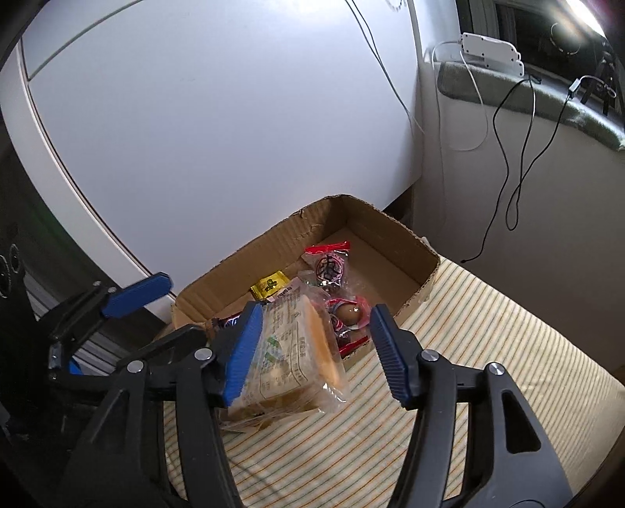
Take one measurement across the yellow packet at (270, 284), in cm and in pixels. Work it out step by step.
Physical size ≈ 5.0 cm
Opposite edges: (253, 296), (285, 275)
Apparent size = sqrt((285 - 253)^2 + (296 - 275)^2) = 38 px
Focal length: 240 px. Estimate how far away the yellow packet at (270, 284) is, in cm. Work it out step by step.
Distance = focal length * physical size / apparent size = 240 * 5.0 / 38 = 31.6 cm
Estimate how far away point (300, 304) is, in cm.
18.1
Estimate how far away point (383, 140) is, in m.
0.43
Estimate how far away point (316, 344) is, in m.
0.15
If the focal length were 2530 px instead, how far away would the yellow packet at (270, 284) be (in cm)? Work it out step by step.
Distance = focal length * physical size / apparent size = 2530 * 5.0 / 38 = 332.9 cm
